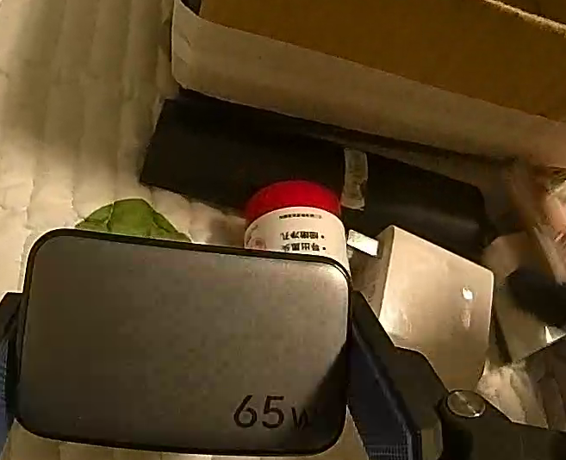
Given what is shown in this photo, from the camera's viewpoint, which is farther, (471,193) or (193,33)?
(471,193)

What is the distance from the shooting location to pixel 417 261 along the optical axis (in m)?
0.19

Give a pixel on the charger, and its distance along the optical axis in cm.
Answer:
(184, 341), 9.7 cm

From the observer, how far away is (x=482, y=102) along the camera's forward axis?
0.577 feet

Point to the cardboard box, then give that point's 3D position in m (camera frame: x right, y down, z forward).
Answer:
(418,22), at (0.041, -0.058, 0.141)

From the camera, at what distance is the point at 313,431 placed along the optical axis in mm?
99

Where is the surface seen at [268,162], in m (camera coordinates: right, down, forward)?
(-0.006, -0.026, 0.204)

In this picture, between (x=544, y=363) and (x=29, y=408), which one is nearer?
(x=29, y=408)

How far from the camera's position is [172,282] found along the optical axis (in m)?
0.10

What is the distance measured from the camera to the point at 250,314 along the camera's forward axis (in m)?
0.10

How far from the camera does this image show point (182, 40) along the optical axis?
0.17 m

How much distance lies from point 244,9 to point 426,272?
113mm

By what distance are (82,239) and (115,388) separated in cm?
2.9

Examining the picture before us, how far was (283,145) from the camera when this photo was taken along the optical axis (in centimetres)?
20.8

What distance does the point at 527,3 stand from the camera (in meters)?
0.29

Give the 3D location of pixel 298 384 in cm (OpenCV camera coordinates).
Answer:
(0.4, 3.0, 10.1)

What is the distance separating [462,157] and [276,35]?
0.11 m

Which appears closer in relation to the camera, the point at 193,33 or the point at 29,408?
the point at 29,408

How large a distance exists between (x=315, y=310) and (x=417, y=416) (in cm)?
3.3
